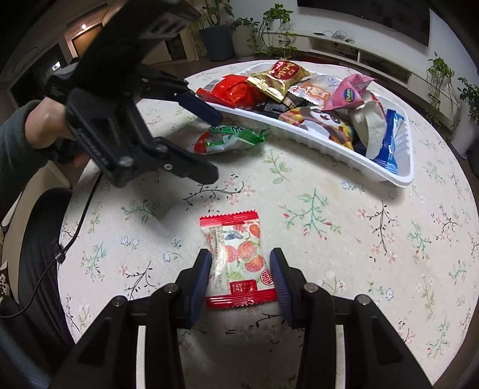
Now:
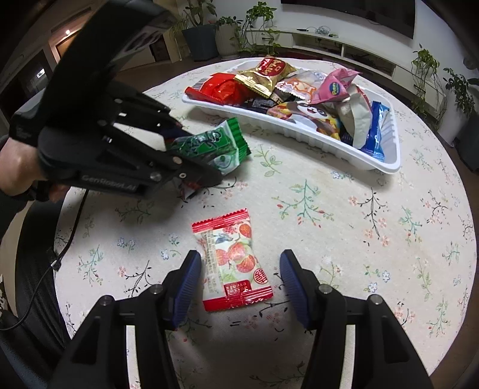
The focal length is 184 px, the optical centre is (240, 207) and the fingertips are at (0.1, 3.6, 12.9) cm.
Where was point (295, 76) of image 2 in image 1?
[308, 80]
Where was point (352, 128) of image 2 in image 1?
[366, 137]
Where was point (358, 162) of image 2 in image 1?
[370, 172]
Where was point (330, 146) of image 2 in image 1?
[341, 155]
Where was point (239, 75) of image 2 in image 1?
[252, 78]
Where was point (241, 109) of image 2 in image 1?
[252, 113]
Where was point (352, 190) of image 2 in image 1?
[362, 202]
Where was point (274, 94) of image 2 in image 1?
[287, 98]
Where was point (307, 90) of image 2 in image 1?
[320, 95]
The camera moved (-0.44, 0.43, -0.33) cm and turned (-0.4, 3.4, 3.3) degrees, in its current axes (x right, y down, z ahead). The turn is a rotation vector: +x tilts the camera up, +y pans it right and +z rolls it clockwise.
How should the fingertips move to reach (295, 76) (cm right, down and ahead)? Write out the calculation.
Match in image 1: (308, 80)
Lens distortion: too large to triangulate
Depth ≈ 18.1 cm
Right of the camera ≈ 6.9 cm
Down from the camera ≈ -16.6 cm
From the fingertips = (right, down, depth) − fingertips = (6.9, -16.6, 18.1) − (0.1, 3.6, 12.9) = (6.8, -20.2, 5.2) cm
Between the fingers? no
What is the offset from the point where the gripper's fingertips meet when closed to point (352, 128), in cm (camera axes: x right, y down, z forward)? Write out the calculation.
Match in image 1: (366, 137)
Lens distortion: too large to triangulate
Depth ≈ 13.6 cm
Right of the camera ≈ 10.5 cm
Down from the camera ≈ -7.4 cm
From the fingertips = (right, down, depth) − fingertips = (10.5, -7.4, 13.6) − (0.1, 3.6, 12.9) = (10.4, -11.0, 0.7) cm
Between the fingers? no
